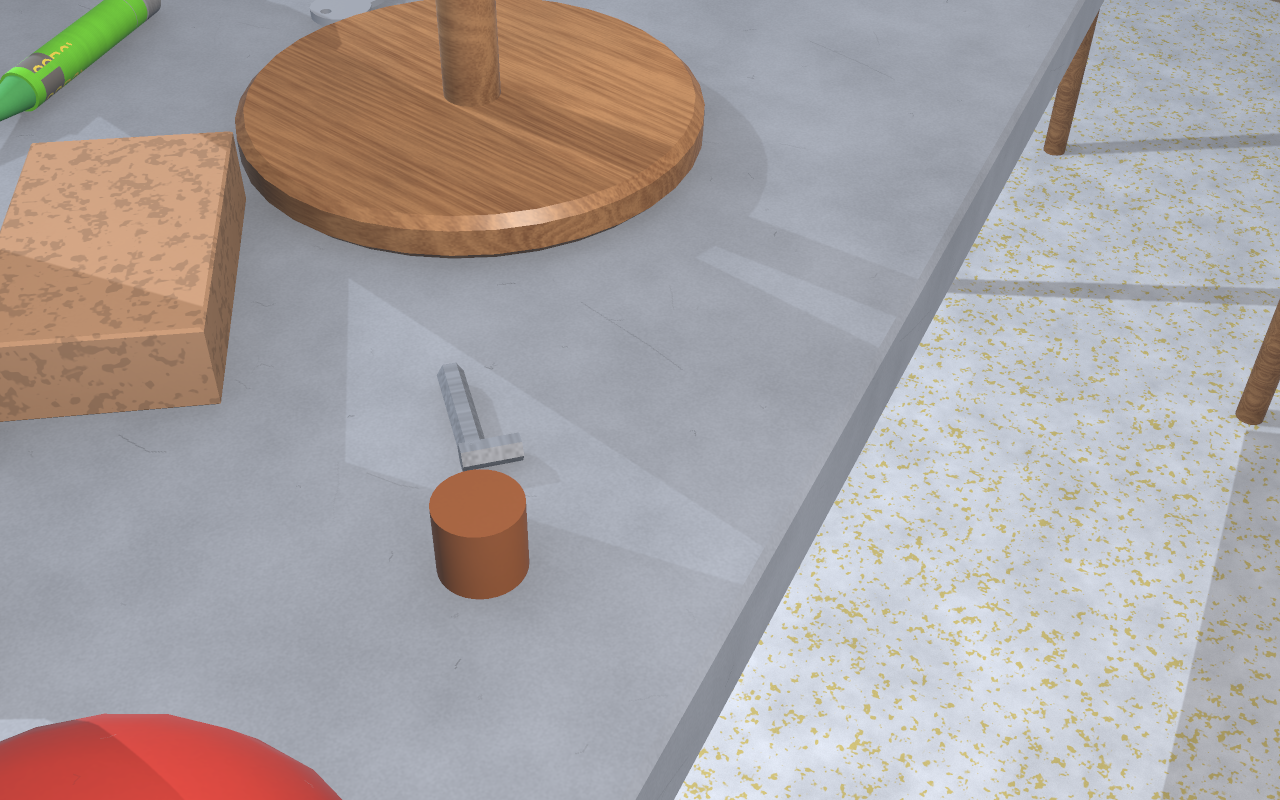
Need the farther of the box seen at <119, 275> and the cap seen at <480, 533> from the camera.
the box

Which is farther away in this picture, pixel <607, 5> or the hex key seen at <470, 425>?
pixel <607, 5>

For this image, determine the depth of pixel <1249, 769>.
~111.1 cm

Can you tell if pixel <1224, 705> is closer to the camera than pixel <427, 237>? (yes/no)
no

